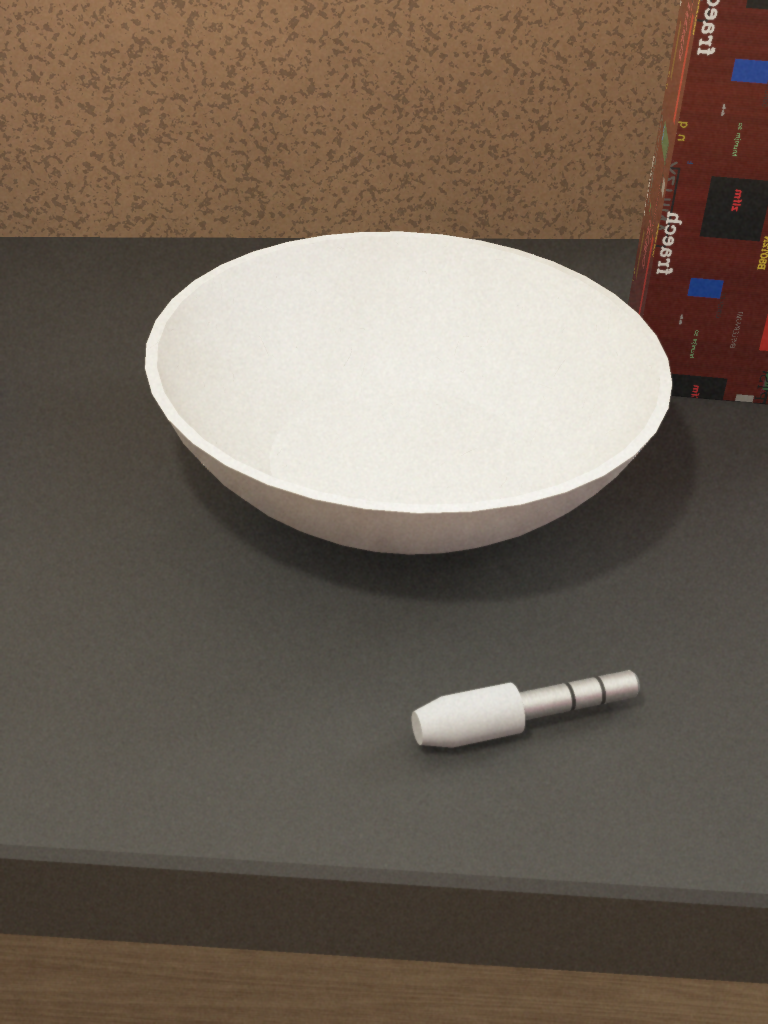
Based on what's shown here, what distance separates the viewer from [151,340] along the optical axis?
0.365 m

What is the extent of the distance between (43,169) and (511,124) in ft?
0.530

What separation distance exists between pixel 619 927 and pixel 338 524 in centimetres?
10.8

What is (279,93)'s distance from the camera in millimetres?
467

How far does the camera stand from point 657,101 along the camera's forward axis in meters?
0.479

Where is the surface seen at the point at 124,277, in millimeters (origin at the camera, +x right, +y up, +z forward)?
(-88, 80, 472)

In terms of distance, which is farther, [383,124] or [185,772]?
[383,124]

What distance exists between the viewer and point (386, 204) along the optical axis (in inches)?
19.49

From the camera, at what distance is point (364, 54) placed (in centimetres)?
46.1

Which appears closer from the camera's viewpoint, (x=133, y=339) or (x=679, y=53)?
(x=679, y=53)

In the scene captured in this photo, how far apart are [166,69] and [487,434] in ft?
0.558

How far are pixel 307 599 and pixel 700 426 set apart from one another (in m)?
0.141

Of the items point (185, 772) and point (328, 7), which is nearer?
point (185, 772)

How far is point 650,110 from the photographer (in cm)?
48.1

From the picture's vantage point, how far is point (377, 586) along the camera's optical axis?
35.3 cm

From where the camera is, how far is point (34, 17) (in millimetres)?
445

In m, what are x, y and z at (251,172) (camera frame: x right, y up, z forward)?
(-0.046, 0.118, 0.484)
